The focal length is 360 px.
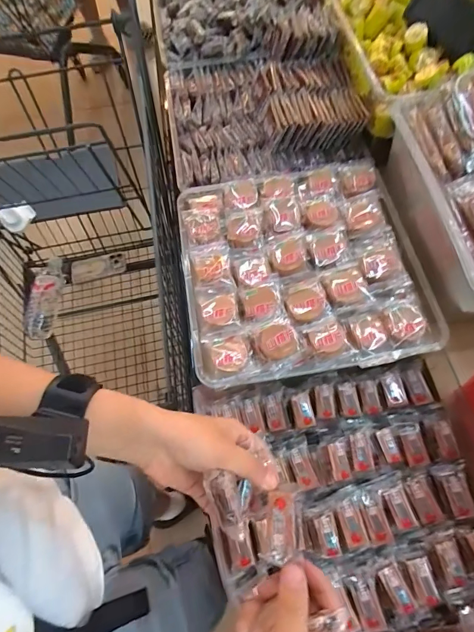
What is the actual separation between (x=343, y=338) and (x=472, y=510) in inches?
8.81

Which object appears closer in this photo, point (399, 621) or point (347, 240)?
point (399, 621)

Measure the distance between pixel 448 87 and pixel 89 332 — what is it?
84.0 cm

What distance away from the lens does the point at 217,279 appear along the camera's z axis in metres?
0.456

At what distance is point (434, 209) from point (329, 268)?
14.2 centimetres

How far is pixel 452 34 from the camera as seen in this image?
1.718 ft

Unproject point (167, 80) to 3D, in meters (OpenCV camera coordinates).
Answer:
(-0.123, -0.418, 0.642)

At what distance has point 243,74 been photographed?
65.8cm

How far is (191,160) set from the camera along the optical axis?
1.848 ft

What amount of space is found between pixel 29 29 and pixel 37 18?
0.047m

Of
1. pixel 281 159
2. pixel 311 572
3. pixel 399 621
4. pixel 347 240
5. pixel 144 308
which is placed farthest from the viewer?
pixel 144 308

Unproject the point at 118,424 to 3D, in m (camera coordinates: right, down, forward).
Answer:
(-0.093, 0.085, 0.283)

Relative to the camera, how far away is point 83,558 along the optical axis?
33.2cm

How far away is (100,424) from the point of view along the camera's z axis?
282 millimetres

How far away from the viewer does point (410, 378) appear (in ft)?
1.460

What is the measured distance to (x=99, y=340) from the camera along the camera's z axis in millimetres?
892

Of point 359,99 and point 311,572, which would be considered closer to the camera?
point 311,572

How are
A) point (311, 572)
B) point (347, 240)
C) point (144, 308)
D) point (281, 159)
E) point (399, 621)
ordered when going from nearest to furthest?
point (311, 572), point (399, 621), point (347, 240), point (281, 159), point (144, 308)

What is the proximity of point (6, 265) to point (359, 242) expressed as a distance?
84.3cm

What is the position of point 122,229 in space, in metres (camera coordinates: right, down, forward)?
(-0.296, -0.225, 0.939)

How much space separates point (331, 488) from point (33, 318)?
2.579 ft

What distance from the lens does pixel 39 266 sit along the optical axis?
0.973 meters

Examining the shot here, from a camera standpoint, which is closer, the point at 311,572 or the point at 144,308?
the point at 311,572
